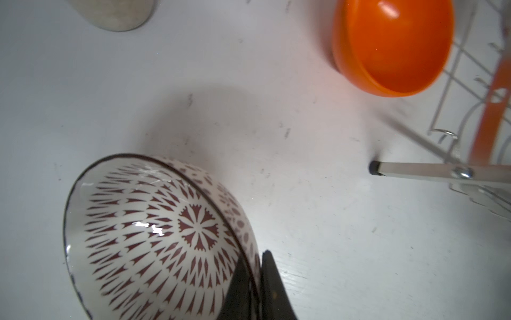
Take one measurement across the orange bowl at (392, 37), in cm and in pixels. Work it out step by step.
Physical size ≈ 10.6 cm
Edges: (332, 48), (449, 48)
Apparent size = 449 − 332 = 117 px
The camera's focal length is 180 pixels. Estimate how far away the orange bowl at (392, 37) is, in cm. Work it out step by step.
Distance from the camera = focal length × physical size / apparent size = 180 × 10.6 / 117 = 16.3 cm
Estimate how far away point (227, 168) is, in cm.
17.3
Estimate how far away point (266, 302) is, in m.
0.066
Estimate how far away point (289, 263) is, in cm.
19.5
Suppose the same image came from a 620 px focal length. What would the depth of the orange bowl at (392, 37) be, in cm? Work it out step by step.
Distance from the camera = focal length × physical size / apparent size = 620 × 10.6 / 117 = 56.2 cm
